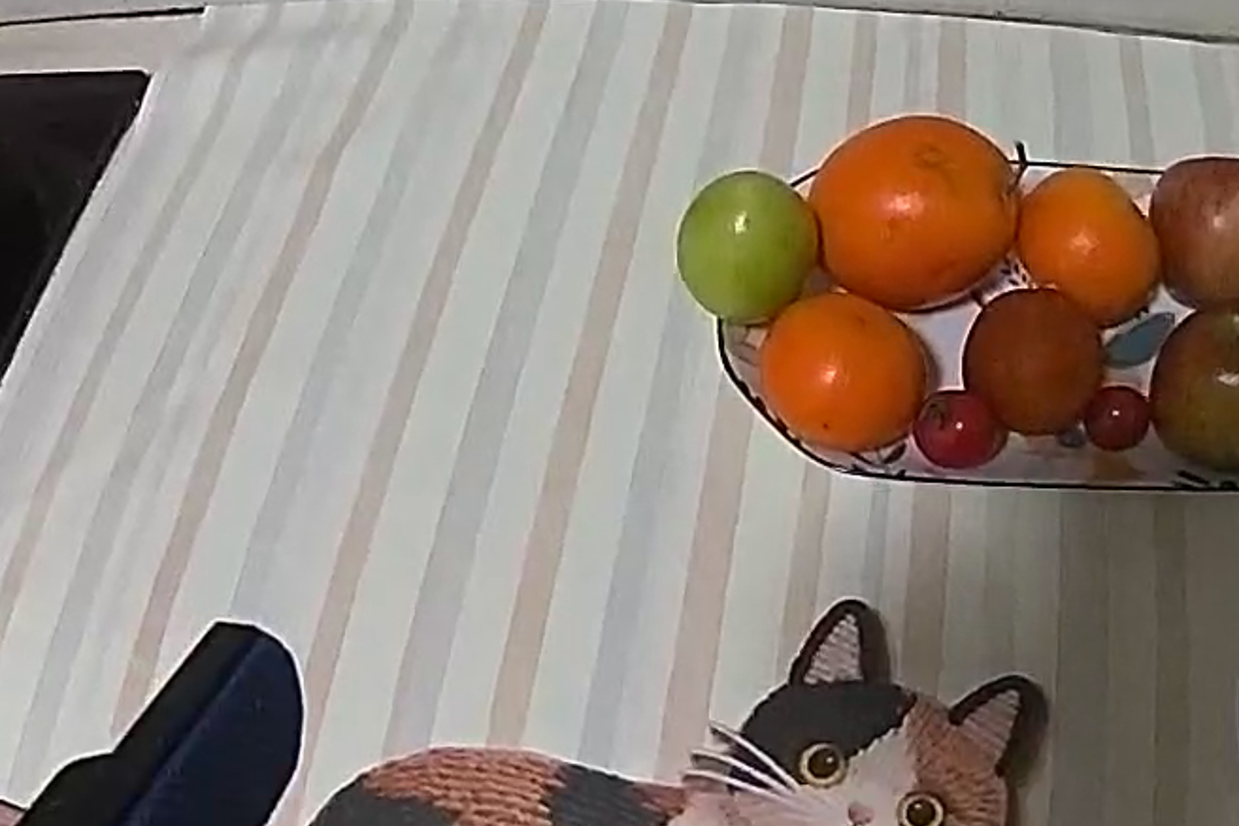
### To narrow the gap between the brownish fruit seen at (1232, 379) and the tangerine seen at (919, 200) by nudging only the tangerine seen at (919, 200), which side of the tangerine seen at (919, 200) do you touch, left or right, in the camera's view? Format: JSON
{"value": "left"}

### For someone opposite the camera, to bring the brownish fruit seen at (1232, 379) closer to the tangerine seen at (919, 200), should I say move it to your right or left? Format: JSON
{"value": "right"}

